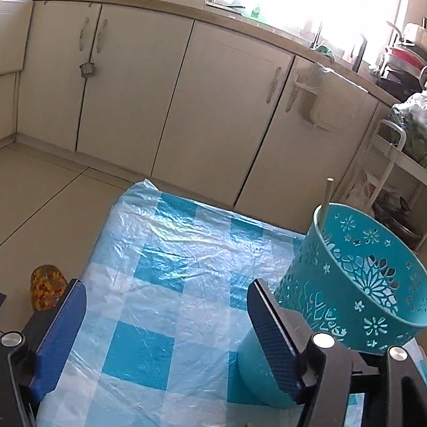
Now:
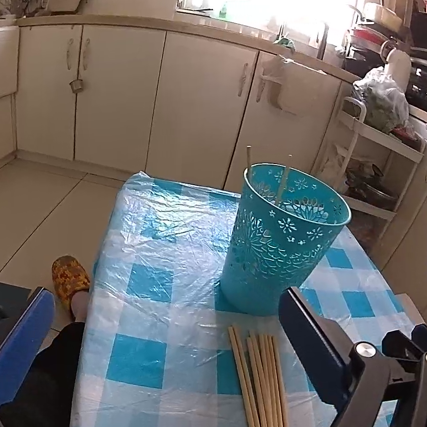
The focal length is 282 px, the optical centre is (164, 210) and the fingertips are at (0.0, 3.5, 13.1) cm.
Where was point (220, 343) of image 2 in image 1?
out of view
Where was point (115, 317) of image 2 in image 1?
[82, 407]
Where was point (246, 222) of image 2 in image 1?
[308, 305]
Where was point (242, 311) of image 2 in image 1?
[264, 402]
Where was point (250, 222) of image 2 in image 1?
[314, 308]
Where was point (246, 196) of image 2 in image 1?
[316, 264]
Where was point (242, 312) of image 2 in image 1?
[263, 404]
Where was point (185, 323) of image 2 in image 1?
[184, 422]
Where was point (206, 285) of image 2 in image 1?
[219, 363]
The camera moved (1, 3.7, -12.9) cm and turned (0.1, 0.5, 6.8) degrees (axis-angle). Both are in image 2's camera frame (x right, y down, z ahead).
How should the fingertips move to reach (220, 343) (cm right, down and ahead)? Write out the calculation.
In image 1: out of view, so can't triangulate
Depth by eye ≈ 28.9 cm
Right of the camera ≈ 6.3 cm
Down from the camera ≈ 15.0 cm
Offset = (right, down, depth) − fingertips = (6.3, 15.0, 28.9) − (0.0, 3.5, 13.1) = (6.3, 11.5, 15.8) cm
Between the fingers? no
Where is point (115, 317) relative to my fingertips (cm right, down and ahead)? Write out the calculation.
In image 1: (82, 407)
Lens distortion: too large to triangulate
Depth by eye ≈ 29.6 cm
Right of the camera ≈ -5.5 cm
Down from the camera ≈ 11.9 cm
Offset = (right, down, depth) − fingertips = (-5.5, 11.9, 29.6) − (0.0, 3.5, 13.1) = (-5.5, 8.4, 16.5) cm
Between the fingers? no
